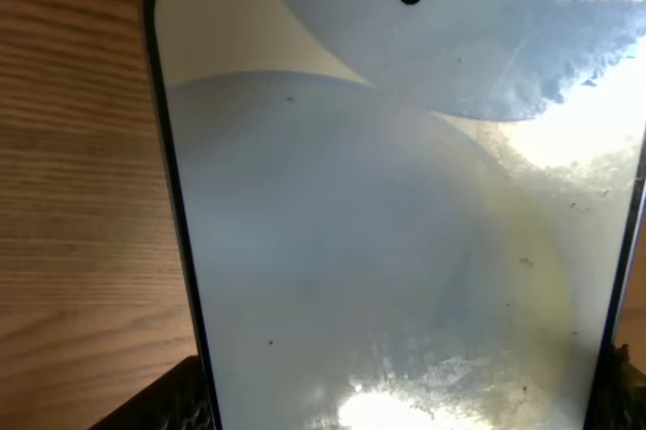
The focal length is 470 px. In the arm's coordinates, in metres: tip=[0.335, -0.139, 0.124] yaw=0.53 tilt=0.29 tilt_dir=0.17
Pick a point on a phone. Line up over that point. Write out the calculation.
Phone: at (410, 102)
Spot straight below the gripper: (379, 384)
Error right in the picture ≈ 0.006 m
Error up in the picture ≈ 0.056 m
Picture right, in the arm's axes = (cos(yaw), sin(yaw)) = (cos(0.53), sin(0.53)) = (0.863, 0.506)
Picture up, in the arm's axes = (-sin(yaw), cos(yaw)) = (-0.506, 0.863)
Move = error right * picture right + error up * picture up = 0.006 * (0.863, 0.506) + 0.056 * (-0.506, 0.863) = (-0.023, 0.051) m
Goal = tip + move = (0.335, -0.139) + (-0.023, 0.051) = (0.312, -0.088) m
Length of the move = sqrt((-0.023)^2 + 0.051^2) = 0.056 m
Lined up already (within 0.02 m)? 0.056 >= 0.02, so no
